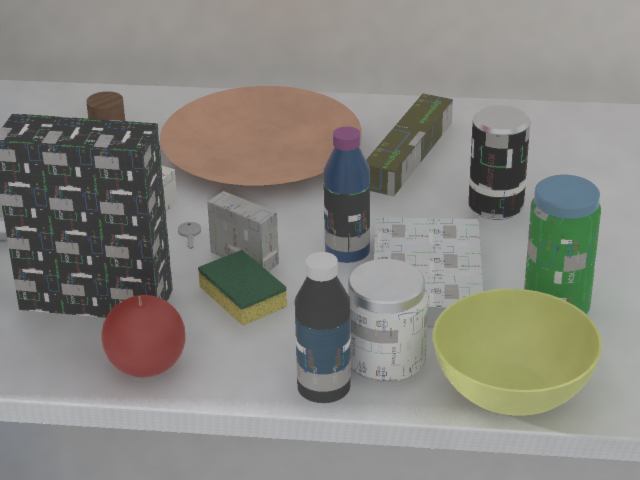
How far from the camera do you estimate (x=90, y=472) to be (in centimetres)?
226.0

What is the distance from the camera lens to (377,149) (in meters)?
1.735

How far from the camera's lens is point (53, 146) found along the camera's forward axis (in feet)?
4.611

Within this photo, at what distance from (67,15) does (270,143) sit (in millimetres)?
378

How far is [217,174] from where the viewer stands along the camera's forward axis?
173.9 cm

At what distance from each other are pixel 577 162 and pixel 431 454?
2.266ft

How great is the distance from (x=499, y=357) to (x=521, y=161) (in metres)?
0.286

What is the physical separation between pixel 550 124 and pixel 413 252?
38.9 cm

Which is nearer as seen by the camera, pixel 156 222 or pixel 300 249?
pixel 156 222

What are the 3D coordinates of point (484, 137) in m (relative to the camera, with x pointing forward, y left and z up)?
(1.608, -0.187, 0.117)

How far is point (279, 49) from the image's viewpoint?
1963 mm

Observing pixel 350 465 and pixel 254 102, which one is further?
pixel 350 465

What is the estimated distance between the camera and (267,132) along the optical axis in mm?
1841

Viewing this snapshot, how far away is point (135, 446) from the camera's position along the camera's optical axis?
2.309m

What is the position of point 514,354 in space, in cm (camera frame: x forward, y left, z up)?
(144.2, -19.9, -11.7)

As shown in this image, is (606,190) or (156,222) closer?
(156,222)

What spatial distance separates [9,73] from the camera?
2.032m
